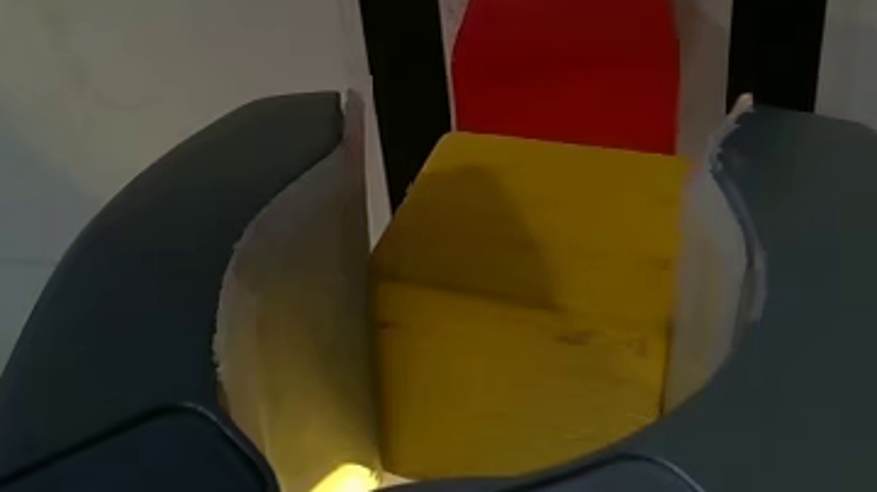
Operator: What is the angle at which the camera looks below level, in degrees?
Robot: 53 degrees
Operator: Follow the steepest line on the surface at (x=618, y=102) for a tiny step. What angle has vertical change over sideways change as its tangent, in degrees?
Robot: 19 degrees
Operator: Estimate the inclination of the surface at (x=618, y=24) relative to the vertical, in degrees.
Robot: 2 degrees
